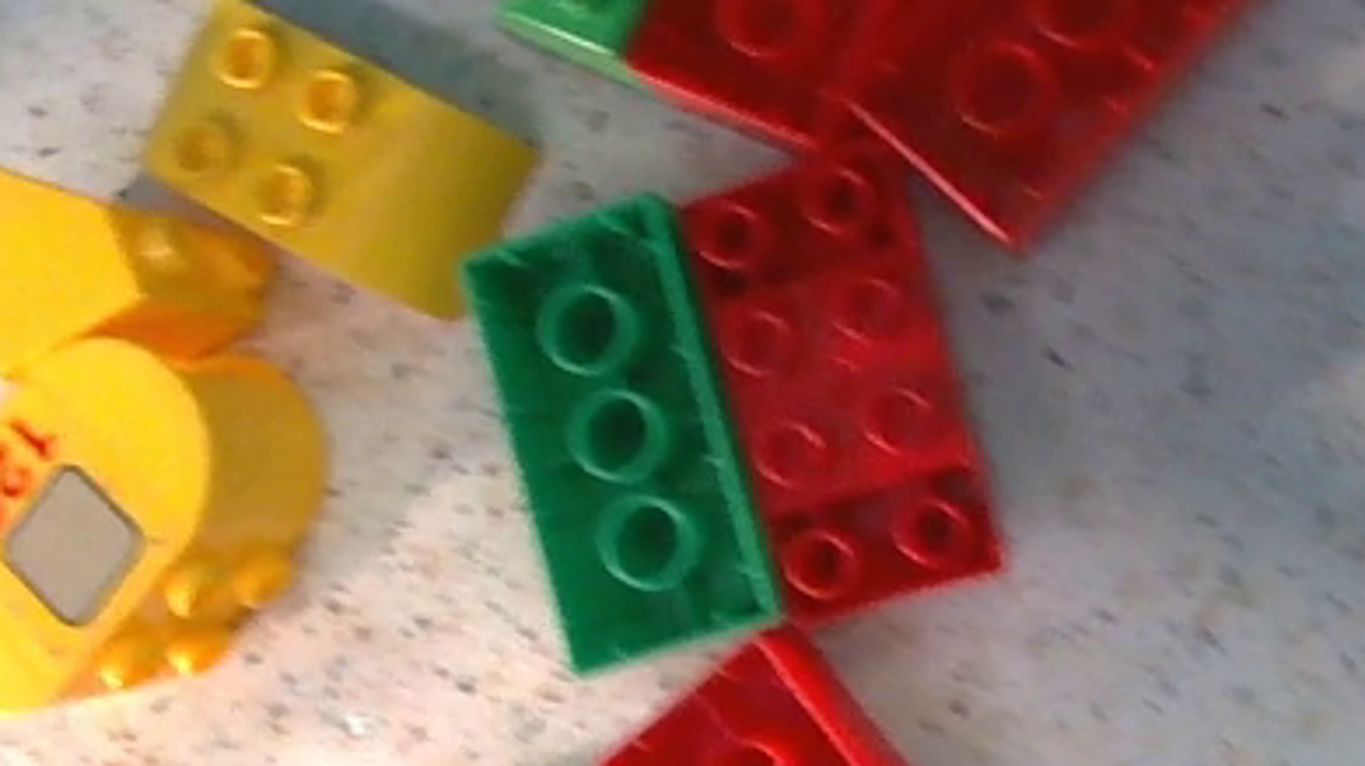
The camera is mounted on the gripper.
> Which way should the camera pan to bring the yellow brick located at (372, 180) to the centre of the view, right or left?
left
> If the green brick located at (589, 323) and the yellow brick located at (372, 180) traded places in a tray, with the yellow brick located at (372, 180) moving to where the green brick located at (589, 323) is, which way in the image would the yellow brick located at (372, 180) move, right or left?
right
